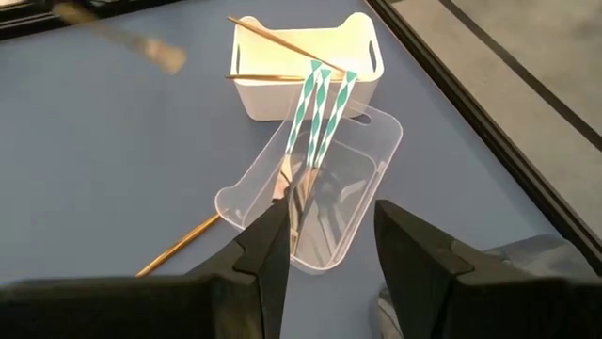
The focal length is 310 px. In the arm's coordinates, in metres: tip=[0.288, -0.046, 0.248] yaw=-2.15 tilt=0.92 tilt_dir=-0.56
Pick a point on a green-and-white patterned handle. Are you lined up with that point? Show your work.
Green-and-white patterned handle: pixel (350, 78)
Where the gripper would land, going straight down: (316, 312)
Gap right in the picture ≈ 0.044 m
Gap up in the picture ≈ 0.236 m
Picture right, in the arm's axes = (cos(yaw), sin(yaw)) = (cos(-2.15), sin(-2.15)) = (-0.547, -0.837)
Picture up, in the arm's axes = (-sin(yaw), cos(yaw)) = (0.837, -0.547)
Move = gap right × picture right + gap up × picture up = 0.044 × (-0.547, -0.837) + 0.236 × (0.837, -0.547) = (0.173, -0.166) m
Target = tip + move = (0.288, -0.046) + (0.173, -0.166) = (0.461, -0.212) m
Distance to move = √(0.173² + (-0.166)²) = 0.240 m
Lined up (within 0.02 m)? 0.240 ≥ 0.02, so no
